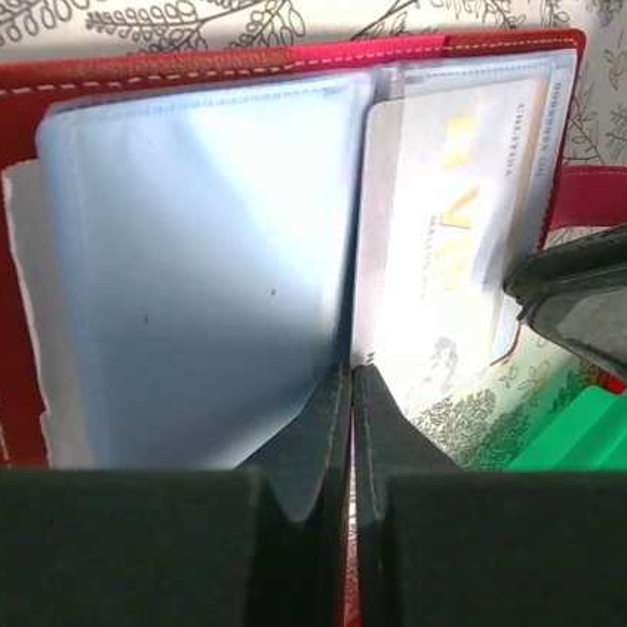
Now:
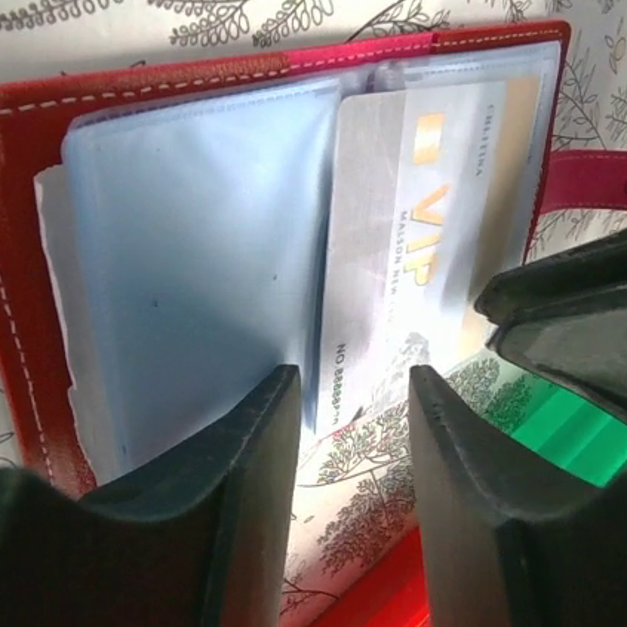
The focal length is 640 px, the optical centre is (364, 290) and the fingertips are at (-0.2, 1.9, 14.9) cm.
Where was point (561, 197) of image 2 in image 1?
[570, 215]
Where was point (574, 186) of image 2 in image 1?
[584, 203]
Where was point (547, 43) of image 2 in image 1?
[562, 51]
